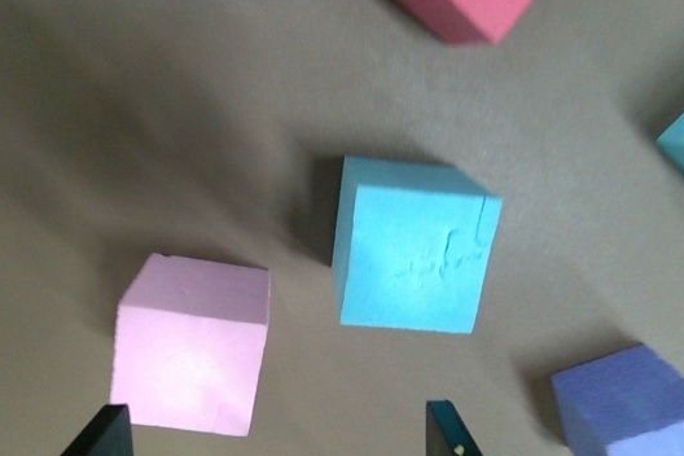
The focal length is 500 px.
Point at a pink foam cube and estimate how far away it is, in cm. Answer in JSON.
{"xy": [193, 318], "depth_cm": 21.0}
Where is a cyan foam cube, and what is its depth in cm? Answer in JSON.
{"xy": [417, 223], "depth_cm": 20.2}
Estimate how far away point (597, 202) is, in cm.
26.1
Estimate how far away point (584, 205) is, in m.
0.26
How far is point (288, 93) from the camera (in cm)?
23.9
